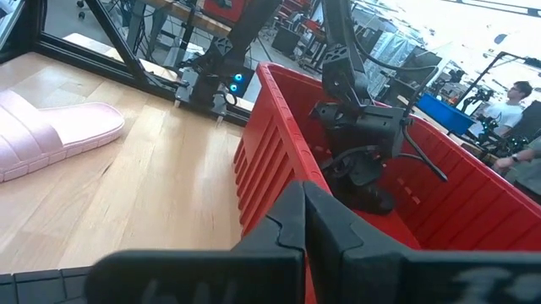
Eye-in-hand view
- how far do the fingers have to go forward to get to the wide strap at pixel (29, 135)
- Roughly 8.5 in.
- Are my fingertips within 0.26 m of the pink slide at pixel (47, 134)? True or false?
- false
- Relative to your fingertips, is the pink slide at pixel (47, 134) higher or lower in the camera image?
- Higher.
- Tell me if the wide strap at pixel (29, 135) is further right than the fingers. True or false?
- false
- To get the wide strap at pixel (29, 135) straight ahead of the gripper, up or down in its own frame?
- Down.
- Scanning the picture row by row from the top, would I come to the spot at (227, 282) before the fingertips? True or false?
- False.
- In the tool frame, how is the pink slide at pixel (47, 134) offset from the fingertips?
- Left 11.5 in, down 1.7 in and forward 9.0 in.
